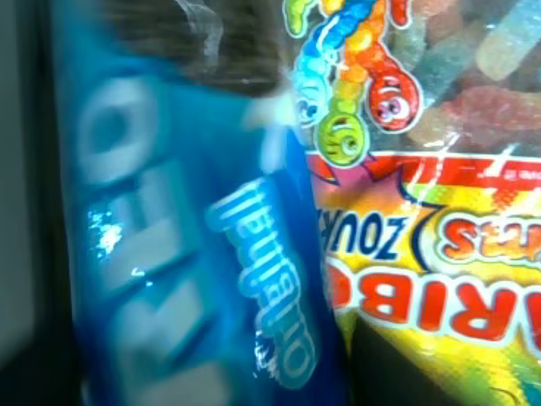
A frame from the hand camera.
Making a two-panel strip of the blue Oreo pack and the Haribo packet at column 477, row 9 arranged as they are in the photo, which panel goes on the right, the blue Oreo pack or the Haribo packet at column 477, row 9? The Haribo packet
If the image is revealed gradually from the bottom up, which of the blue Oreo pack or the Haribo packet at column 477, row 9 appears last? The Haribo packet
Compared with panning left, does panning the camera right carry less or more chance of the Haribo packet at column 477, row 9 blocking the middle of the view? More
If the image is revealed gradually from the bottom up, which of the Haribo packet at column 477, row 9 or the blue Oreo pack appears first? The blue Oreo pack
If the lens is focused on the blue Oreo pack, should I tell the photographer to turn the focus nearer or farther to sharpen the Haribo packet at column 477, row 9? Farther
